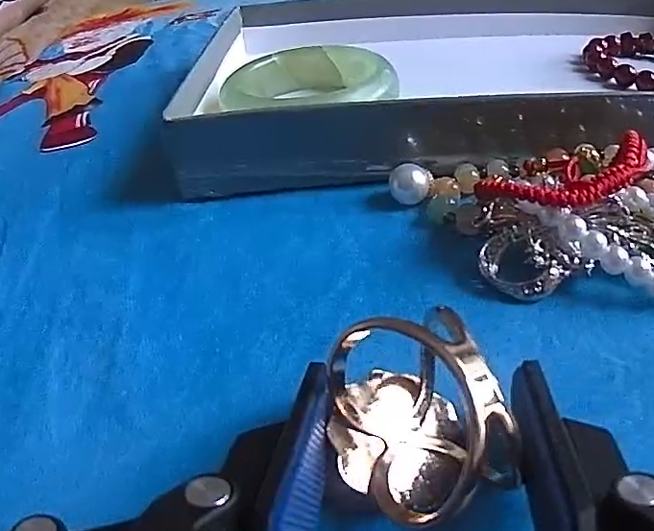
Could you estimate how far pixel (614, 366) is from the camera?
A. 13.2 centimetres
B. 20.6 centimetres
A. 13.2 centimetres
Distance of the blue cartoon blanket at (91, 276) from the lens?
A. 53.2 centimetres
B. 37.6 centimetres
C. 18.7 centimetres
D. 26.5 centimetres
C. 18.7 centimetres
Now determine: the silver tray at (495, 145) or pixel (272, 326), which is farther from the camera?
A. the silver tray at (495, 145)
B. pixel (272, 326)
A. the silver tray at (495, 145)
